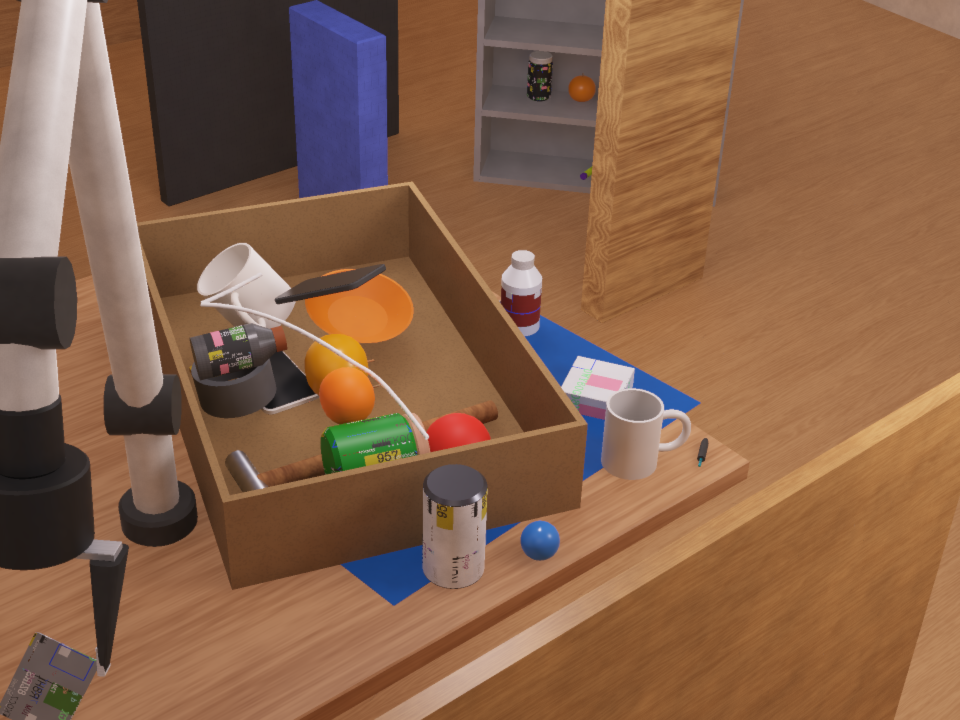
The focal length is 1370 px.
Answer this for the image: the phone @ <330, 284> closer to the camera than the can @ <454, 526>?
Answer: no
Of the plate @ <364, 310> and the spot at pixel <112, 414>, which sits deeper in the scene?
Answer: the plate @ <364, 310>
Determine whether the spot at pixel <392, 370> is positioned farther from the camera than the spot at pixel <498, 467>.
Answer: yes
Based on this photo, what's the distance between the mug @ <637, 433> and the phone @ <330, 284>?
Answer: ~1.4 ft
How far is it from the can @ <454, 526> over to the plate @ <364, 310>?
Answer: ~1.6 ft
